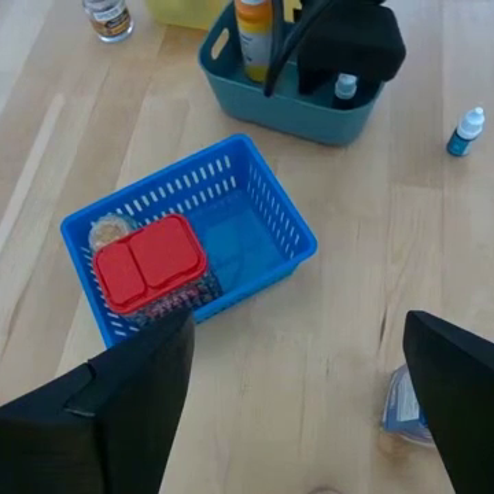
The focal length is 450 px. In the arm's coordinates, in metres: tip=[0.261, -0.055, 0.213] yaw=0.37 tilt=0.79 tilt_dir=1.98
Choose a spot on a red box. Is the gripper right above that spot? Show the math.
Red box: at (147, 261)
Spot straight below the gripper: (284, 415)
Gap right in the image ≈ -0.083 m
Gap up in the image ≈ 0.082 m
Image right, in the arm's axes = (cos(yaw), sin(yaw)) = (cos(0.37), sin(0.37)) = (0.932, 0.362)
Image up, in the arm's axes = (-sin(yaw), cos(yaw)) = (-0.362, 0.932)
Move = gap right × image right + gap up × image up = -0.083 × (0.932, 0.362) + 0.082 × (-0.362, 0.932) = (-0.107, 0.046) m
Goal = tip + move = (0.261, -0.055) + (-0.107, 0.046) = (0.154, -0.009) m
Distance to move = √((-0.107)² + 0.046²) = 0.116 m
Lined up (within 0.02 m)? 0.116 ≥ 0.02, so no
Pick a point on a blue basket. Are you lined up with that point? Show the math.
Blue basket: at (224, 247)
Spot straight below the gripper: (284, 415)
Gap right in the image ≈ -0.047 m
Gap up in the image ≈ 0.129 m
Image right, in the arm's axes = (cos(yaw), sin(yaw)) = (cos(0.37), sin(0.37)) = (0.932, 0.362)
Image up, in the arm's axes = (-sin(yaw), cos(yaw)) = (-0.362, 0.932)
Move = gap right × image right + gap up × image up = -0.047 × (0.932, 0.362) + 0.129 × (-0.362, 0.932) = (-0.091, 0.103) m
Goal = tip + move = (0.261, -0.055) + (-0.091, 0.103) = (0.170, 0.048) m
Distance to move = √((-0.091)² + 0.103²) = 0.137 m
Lined up (within 0.02 m)? 0.137 ≥ 0.02, so no
